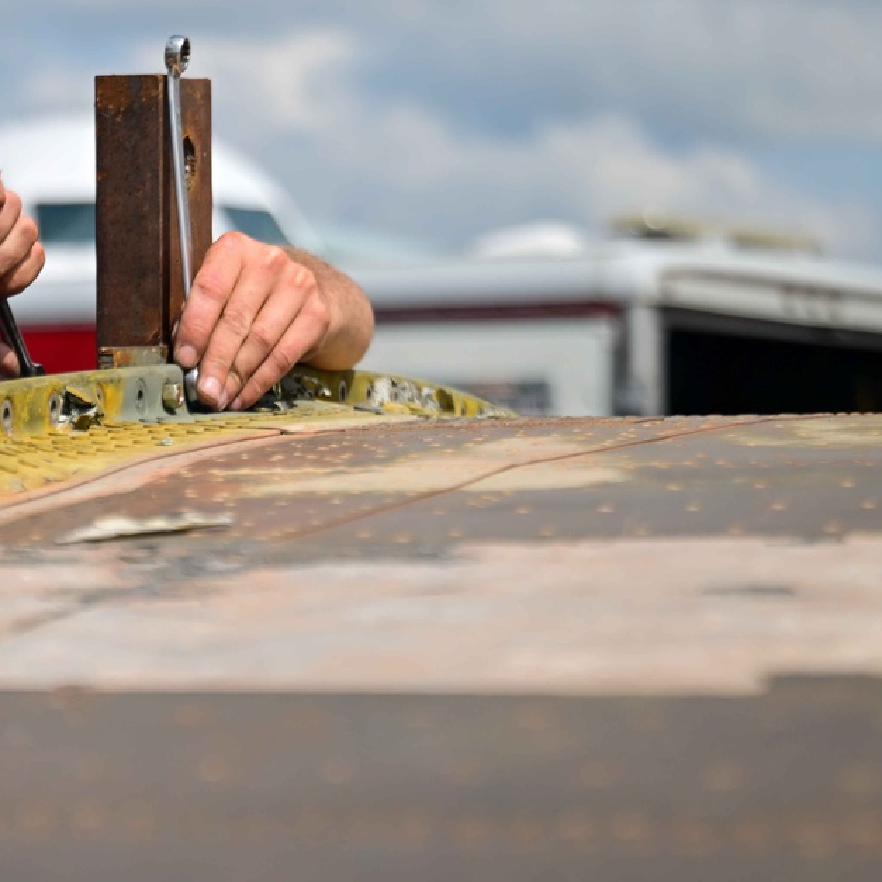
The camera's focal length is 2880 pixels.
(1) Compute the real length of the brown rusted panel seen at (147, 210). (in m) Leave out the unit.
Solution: 0.18
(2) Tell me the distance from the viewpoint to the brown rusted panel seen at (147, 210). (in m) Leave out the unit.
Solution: 1.84
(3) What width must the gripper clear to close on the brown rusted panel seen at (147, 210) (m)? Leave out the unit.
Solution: 0.07
